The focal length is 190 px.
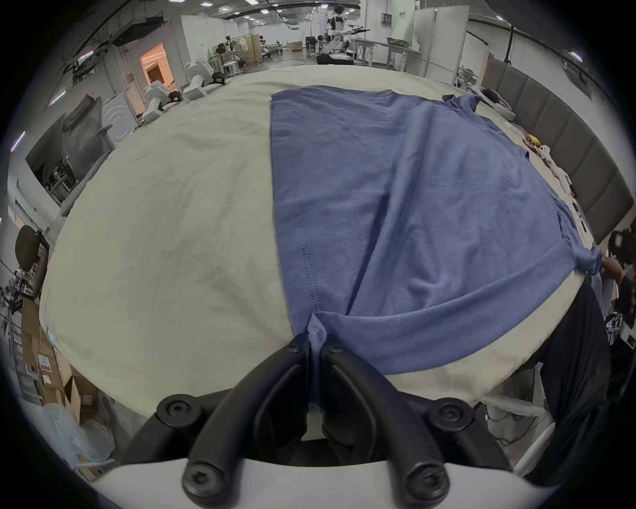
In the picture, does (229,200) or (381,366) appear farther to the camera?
(229,200)

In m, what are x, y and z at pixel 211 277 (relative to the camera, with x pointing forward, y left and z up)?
(0.119, 0.075, -0.015)

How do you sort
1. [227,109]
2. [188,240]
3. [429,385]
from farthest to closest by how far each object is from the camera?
[227,109]
[188,240]
[429,385]

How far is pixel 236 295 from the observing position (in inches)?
4.47

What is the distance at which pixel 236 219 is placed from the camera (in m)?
0.140

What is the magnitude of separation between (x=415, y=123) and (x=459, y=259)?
220 millimetres

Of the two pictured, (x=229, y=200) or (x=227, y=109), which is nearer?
(x=229, y=200)

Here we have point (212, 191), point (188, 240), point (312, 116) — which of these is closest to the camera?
point (188, 240)

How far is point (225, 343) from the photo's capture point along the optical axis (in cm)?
10.1

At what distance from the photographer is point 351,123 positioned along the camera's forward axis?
0.208 metres

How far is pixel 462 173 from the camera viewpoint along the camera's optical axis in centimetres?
16.4

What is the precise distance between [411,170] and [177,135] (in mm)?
409

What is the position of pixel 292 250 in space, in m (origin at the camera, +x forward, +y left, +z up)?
(0.126, 0.017, 0.003)

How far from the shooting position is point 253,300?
0.113 meters

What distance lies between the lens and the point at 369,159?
0.546 ft

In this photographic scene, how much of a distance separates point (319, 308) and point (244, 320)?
48 mm

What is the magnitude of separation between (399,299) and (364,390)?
71 mm

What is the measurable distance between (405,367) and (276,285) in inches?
3.99

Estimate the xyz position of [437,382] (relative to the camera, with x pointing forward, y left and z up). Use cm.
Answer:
(9.5, -8.4, -9.0)

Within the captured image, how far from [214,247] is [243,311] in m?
0.055

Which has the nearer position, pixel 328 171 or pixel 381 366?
pixel 381 366

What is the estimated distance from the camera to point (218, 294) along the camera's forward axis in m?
0.114

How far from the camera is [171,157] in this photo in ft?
0.683
